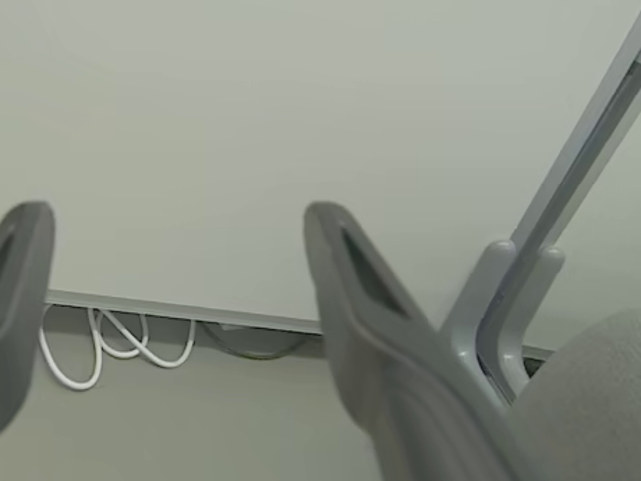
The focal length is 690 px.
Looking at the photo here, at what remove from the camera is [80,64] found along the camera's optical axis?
2.002 ft

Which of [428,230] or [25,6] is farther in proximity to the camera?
[428,230]

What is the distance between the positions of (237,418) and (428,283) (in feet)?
0.961

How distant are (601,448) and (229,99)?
451 mm

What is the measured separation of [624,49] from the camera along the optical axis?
2.582 feet

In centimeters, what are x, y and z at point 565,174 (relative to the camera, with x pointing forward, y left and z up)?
(87.2, -28.8, 8.1)

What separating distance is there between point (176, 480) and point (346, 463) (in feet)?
0.690

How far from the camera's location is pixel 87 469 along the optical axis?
2.223ft

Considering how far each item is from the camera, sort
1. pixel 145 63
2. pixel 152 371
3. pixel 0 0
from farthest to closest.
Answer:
pixel 152 371 > pixel 145 63 > pixel 0 0

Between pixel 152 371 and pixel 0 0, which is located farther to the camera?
pixel 152 371

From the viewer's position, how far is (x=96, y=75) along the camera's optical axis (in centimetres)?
62.2

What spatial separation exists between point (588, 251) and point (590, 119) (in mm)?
205

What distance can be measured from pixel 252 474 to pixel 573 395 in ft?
1.085

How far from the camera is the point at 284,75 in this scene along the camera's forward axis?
0.682 meters

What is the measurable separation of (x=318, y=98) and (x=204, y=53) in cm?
13.2

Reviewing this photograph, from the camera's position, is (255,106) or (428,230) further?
(428,230)

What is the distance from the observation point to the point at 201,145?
27.53 inches

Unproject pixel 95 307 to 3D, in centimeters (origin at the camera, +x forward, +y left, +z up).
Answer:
(86.1, 29.0, -8.8)

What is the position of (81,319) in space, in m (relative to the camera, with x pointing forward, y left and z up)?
(0.842, 0.302, -0.102)

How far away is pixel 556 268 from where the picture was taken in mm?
958

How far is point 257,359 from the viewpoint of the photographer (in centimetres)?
91.9

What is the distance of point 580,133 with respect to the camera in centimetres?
83.9

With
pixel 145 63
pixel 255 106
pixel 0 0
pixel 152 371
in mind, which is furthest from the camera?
pixel 152 371
